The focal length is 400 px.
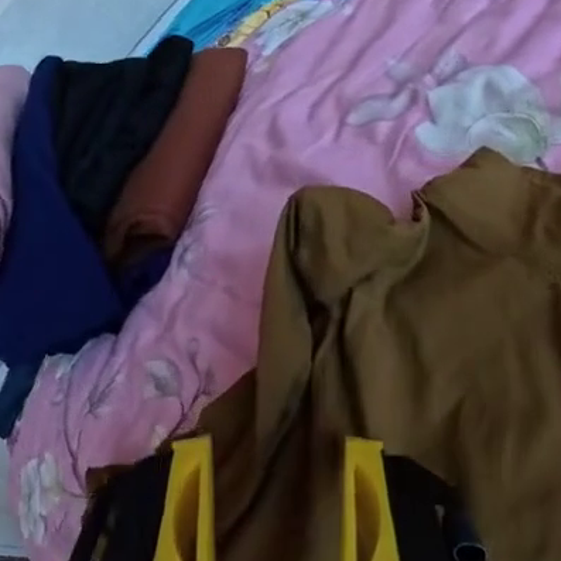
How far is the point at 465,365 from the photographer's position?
19.4cm

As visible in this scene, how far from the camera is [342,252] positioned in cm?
22.7

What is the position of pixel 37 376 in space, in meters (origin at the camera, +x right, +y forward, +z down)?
(-0.436, 0.618, 0.141)

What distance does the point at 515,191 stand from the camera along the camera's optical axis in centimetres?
21.4

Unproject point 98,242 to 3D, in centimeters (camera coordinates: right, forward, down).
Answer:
(-19.6, 42.1, -5.2)

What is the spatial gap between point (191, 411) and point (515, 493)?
243 millimetres

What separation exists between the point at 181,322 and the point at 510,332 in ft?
0.926

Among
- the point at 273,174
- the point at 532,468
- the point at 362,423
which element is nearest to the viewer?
the point at 532,468

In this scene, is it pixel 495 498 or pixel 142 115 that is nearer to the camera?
pixel 495 498

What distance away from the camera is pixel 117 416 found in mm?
372

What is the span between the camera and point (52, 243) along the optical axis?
1.268 ft

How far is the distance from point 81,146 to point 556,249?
1.462ft

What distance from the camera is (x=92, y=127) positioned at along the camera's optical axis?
0.432 metres

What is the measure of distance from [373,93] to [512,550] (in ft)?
1.162

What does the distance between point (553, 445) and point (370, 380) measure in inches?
4.01

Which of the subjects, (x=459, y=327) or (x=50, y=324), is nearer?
(x=459, y=327)

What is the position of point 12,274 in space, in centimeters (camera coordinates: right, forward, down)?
(-28.7, 38.3, -2.8)

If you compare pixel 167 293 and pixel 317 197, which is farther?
pixel 167 293

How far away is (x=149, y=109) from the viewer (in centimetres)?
46.7

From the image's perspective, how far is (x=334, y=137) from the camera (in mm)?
345

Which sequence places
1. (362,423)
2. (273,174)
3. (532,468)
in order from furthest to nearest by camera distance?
(273,174)
(362,423)
(532,468)

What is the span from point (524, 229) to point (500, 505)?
5.63 inches

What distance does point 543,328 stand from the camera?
0.571ft
